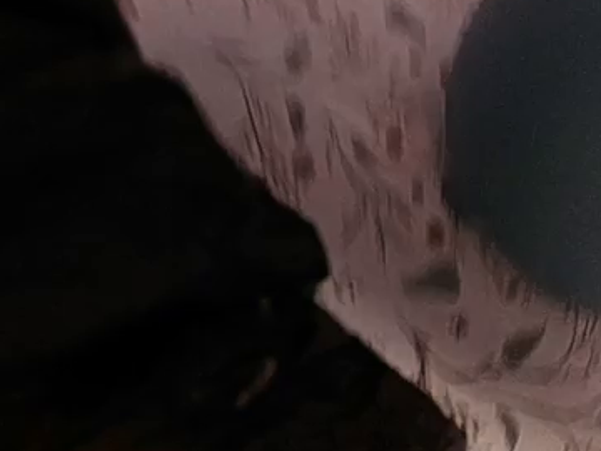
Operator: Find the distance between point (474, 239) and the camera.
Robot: around 29.6 centimetres
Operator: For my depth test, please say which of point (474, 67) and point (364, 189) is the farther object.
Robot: point (364, 189)
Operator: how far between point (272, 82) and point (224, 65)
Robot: around 2.9 centimetres
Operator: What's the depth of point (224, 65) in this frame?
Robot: around 30.5 centimetres
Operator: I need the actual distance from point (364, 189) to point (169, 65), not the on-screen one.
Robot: around 12.6 centimetres
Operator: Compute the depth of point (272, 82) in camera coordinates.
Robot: around 30.6 centimetres
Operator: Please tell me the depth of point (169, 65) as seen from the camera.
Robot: around 30.0 centimetres
